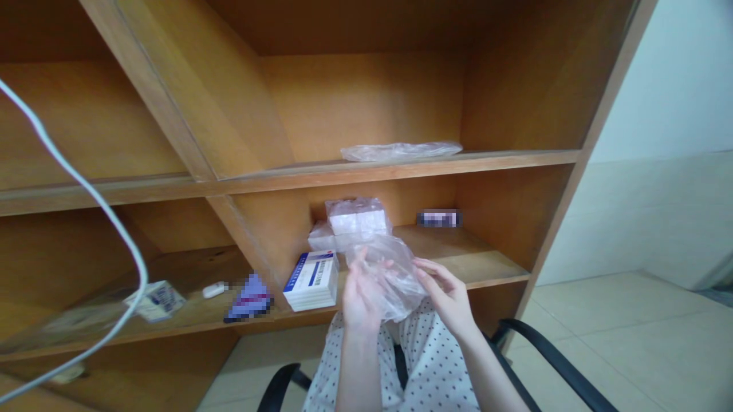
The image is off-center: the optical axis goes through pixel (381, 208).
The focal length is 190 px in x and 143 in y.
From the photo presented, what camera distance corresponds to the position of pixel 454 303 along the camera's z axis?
0.249 m

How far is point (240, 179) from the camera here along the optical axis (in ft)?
0.757

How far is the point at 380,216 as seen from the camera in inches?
20.33

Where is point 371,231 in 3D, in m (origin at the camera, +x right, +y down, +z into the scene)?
(-0.030, 0.086, 0.536)

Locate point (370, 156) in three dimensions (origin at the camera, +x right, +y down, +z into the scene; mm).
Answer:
(-22, -129, 349)

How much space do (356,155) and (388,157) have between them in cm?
6.0

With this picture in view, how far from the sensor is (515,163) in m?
0.278

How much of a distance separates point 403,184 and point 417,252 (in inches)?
11.72

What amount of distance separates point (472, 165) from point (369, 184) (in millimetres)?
409

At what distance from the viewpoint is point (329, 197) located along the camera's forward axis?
2.030 feet

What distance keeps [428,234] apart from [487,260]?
0.697 feet

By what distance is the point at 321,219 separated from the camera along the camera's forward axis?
63.7 centimetres

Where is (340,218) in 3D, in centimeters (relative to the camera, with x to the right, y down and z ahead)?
(-11.1, 3.6, 49.8)

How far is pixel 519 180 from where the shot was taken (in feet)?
1.305

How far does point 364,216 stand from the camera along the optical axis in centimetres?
51.0

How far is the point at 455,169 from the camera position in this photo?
0.867 feet

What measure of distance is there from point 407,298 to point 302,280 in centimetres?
20.6

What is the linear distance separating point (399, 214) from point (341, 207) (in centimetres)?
25.0
